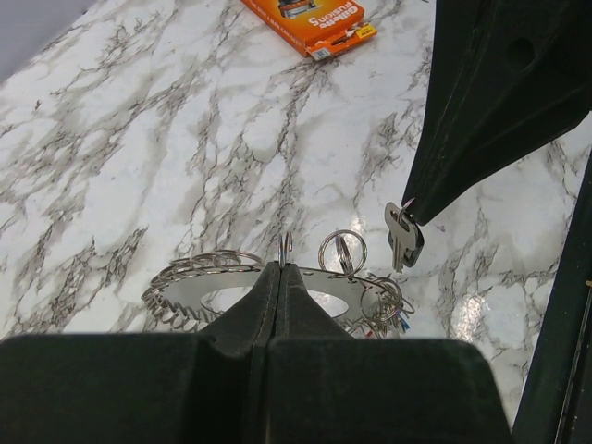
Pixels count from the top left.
### In a top-bottom mirrored copy of this photo, which side shows the metal key at pixel column 405, row 238, right or left?
right

### Should a rope on the metal key at pixel column 405, row 238 be pulled leftwards to centre it in the frame?
yes

